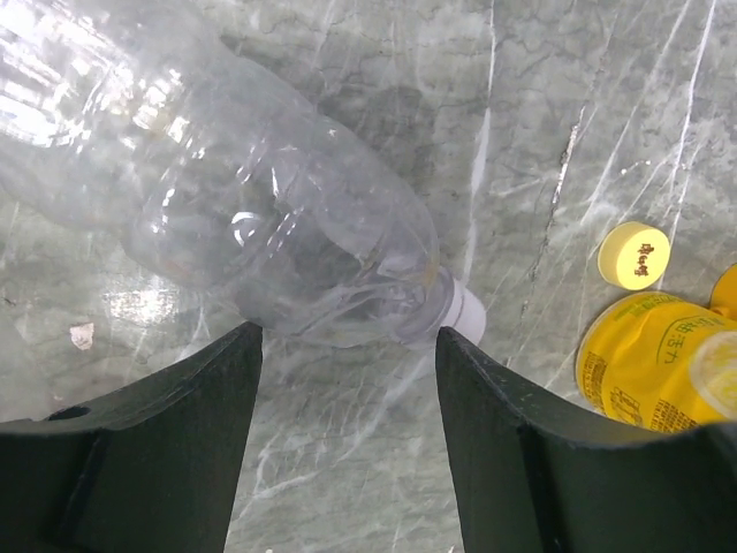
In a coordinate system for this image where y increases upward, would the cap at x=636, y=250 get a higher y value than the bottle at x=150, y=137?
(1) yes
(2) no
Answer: (2) no
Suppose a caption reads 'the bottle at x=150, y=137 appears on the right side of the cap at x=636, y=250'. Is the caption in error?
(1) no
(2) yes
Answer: (2) yes
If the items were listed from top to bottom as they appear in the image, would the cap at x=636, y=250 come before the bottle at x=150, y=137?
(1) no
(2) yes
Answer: (1) no
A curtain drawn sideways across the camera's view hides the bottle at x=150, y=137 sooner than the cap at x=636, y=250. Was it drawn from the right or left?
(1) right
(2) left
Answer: (2) left
